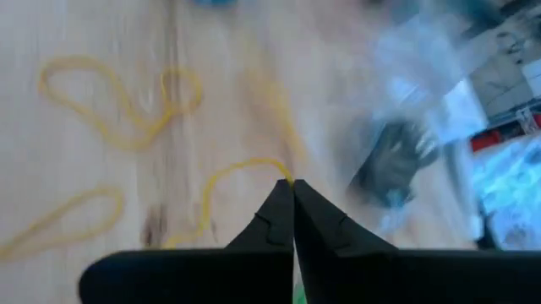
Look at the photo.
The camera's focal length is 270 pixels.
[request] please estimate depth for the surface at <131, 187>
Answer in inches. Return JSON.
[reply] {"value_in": 7.5}
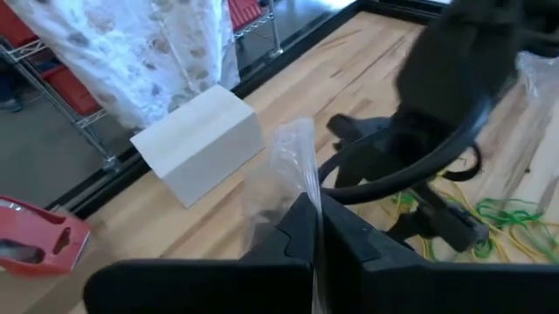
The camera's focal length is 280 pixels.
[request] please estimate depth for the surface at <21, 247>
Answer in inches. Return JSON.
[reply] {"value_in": 11.3}
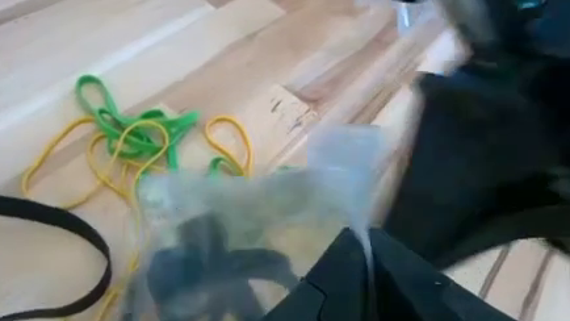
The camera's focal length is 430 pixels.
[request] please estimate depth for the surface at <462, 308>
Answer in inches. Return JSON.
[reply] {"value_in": 2.4}
